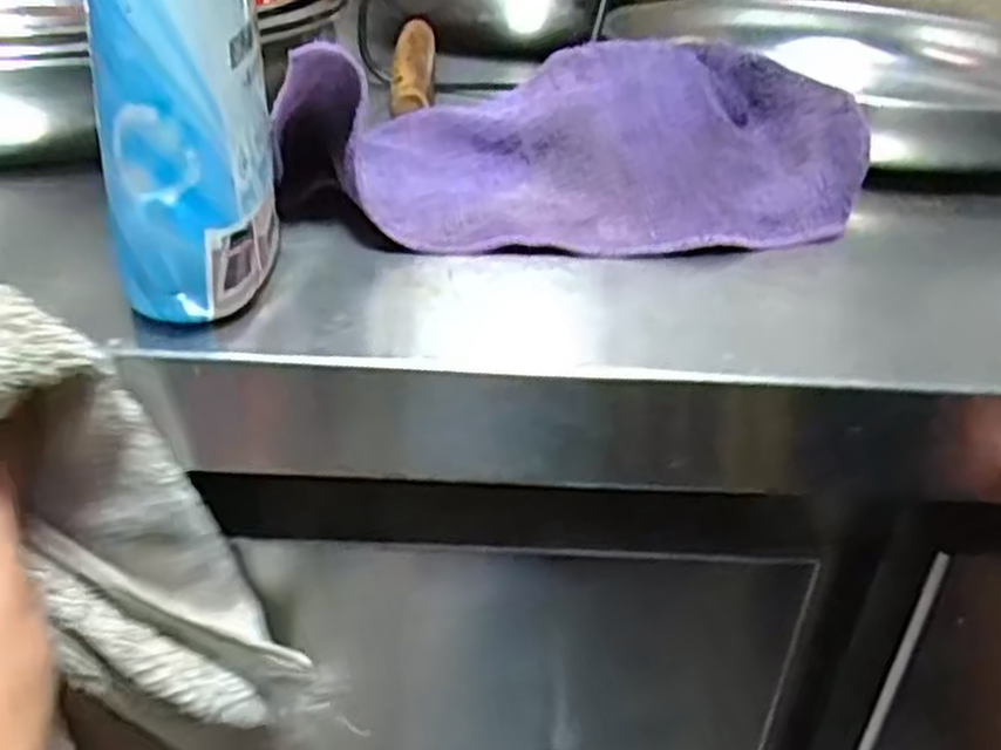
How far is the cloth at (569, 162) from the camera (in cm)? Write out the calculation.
Opposite edges: (272, 147), (871, 147)
Physical size: about 23.6 cm
Size in pixels = 871 - 272 = 599 px
Focal length: about 930 px
Distance = focal length * physical size / size in pixels = 930 * 23.6 / 599 = 36.6 cm
